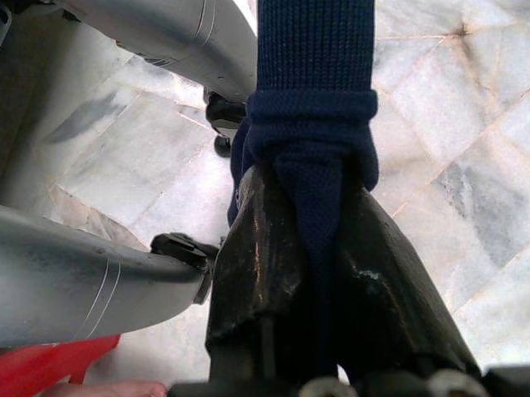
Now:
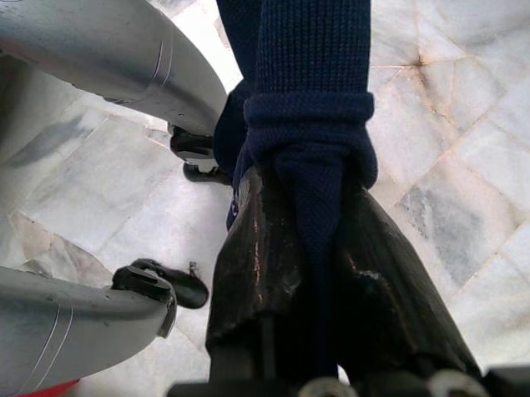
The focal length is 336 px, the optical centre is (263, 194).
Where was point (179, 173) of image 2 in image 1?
[210, 149]
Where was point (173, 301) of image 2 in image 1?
[208, 269]
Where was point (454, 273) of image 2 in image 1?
[494, 253]
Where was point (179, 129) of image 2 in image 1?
[216, 96]
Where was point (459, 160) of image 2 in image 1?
[503, 136]
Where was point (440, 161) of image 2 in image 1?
[482, 136]
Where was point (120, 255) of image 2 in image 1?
[153, 229]
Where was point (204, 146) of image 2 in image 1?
[240, 114]
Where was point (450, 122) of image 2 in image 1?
[494, 95]
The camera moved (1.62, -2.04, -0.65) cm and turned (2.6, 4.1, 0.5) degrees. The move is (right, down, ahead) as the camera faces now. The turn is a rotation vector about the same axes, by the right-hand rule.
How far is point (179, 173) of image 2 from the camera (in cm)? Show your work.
Same point in image 1: (210, 149)
Lens distortion: small
Without the rotation = (210, 149) rotated by (-2.6, -4.1, -0.5) degrees = (185, 164)
Disparity in y = 164 - 173 = -9 px, too small to triangulate
Depth: about 80.9 cm
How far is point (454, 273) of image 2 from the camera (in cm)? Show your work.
Same point in image 1: (494, 253)
Lens distortion: small
Without the rotation = (494, 253) rotated by (-2.6, -4.1, -0.5) degrees = (463, 264)
Disparity in x = 463 - 454 = 9 px, too small to triangulate
Depth: about 77.4 cm
